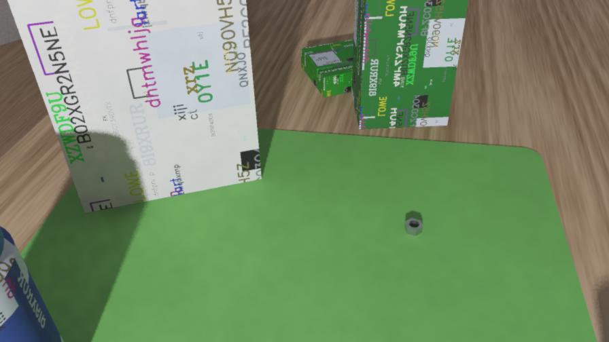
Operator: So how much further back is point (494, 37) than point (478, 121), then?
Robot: around 0.155 meters
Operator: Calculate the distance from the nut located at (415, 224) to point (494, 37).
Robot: around 0.392 meters
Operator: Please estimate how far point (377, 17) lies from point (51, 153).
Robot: around 0.344 meters
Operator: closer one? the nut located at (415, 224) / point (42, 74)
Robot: point (42, 74)
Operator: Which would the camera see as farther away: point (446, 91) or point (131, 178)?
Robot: point (446, 91)
